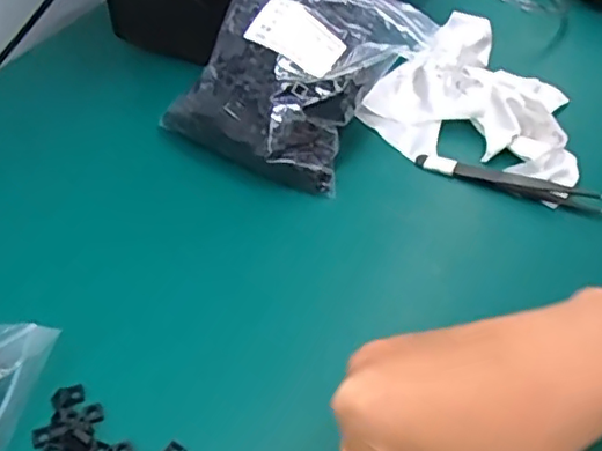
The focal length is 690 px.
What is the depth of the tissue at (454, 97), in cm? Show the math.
Opposite edges: (430, 46), (574, 186)
Real span ≈ 14.6 cm
Apparent span = √((574 − 430)² + (186 − 46)²) = 201 px
Distance = focal length × real span ÷ apparent span = 690 × 14.6 ÷ 201 = 50.1 cm
